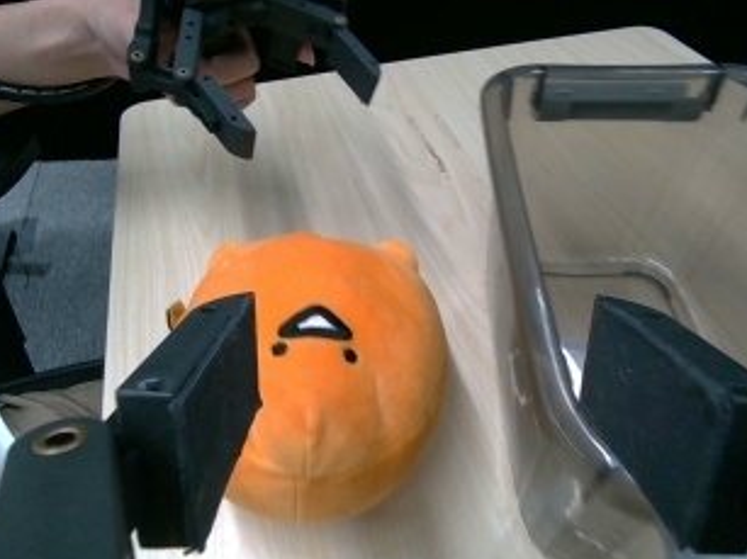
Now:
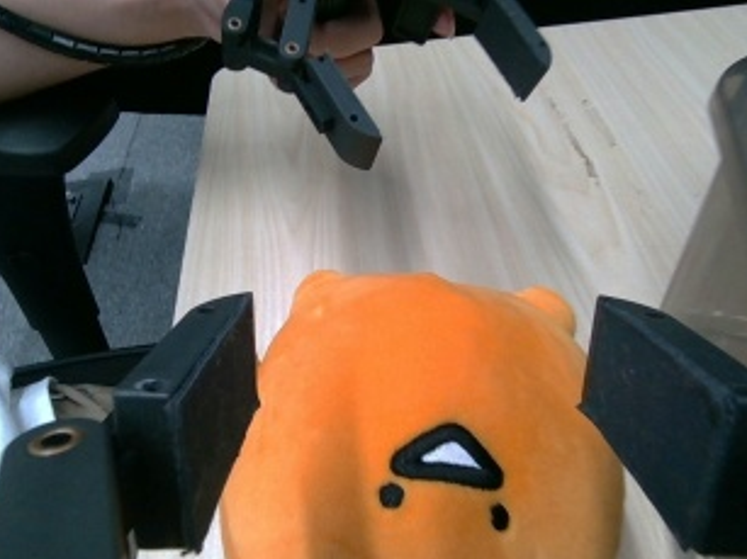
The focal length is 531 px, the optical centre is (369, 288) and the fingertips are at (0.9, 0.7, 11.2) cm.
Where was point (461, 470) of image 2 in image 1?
[323, 330]
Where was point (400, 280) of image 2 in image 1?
[284, 237]
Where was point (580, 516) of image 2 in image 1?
[407, 359]
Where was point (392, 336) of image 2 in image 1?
[277, 264]
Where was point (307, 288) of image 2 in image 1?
[218, 255]
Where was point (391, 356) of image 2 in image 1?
[276, 275]
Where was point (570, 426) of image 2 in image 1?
[401, 311]
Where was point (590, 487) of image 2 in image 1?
[414, 344]
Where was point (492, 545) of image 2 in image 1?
[346, 370]
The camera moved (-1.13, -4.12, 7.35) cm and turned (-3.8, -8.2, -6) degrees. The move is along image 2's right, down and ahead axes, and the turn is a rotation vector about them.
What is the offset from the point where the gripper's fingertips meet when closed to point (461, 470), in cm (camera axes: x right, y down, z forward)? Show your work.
Match in image 1: (323, 330)
Lens distortion: small
With the camera's turn undone = (323, 330) rotated by (3.8, 8.2, 6) degrees = (397, 294)
Disparity in y = 294 - 470 = -176 px
Pixels from centre = 294 - 288 = 6 px
Depth = (focal length * move down - pixels from centre * move ahead) / disparity = (531 * (-4.12) - 6 * 7.35) / (-176) = (-2187.72 - 44.1) / (-176) = -2231.82 / (-176) = 12.7 cm
Right of the camera = (x - centre x) * depth / focal length = (461 - 369) * 12.7 / 531 = 2.2 cm
Down from the camera = (y - centre y) * depth / focal length = (470 - 288) * 12.7 / 531 = 4.4 cm
From the fingertips = (right, down, depth) - fingertips = (2.2, 4.4, 12.7) - (0.9, 0.7, 11.2) = (1.3, 3.7, 1.5) cm
Would the fingertips close on that exact spot? no
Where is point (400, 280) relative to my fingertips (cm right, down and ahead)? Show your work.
Match in image 1: (284, 237)
Lens distortion: small
With the camera's turn undone = (284, 237) rotated by (3.8, 8.2, 6) degrees = (368, 197)
Disparity in y = 197 - 280 = -83 px
Pixels from centre = 197 - 288 = -91 px
Depth = (focal length * move down - pixels from centre * move ahead) / disparity = (531 * (-4.12) - (-91) * 7.35) / (-83) = (-2187.72 - (-668.85)) / (-83) = -1518.87 / (-83) = 18.3 cm
Right of the camera = (x - centre x) * depth / focal length = (400 - 369) * 18.3 / 531 = 1.1 cm
Down from the camera = (y - centre y) * depth / focal length = (280 - 288) * 18.3 / 531 = -0.3 cm
From the fingertips = (right, down, depth) - fingertips = (1.1, -0.3, 18.3) - (0.9, 0.7, 11.2) = (0.2, -1.0, 7.1) cm
Would the fingertips close on that exact spot? no
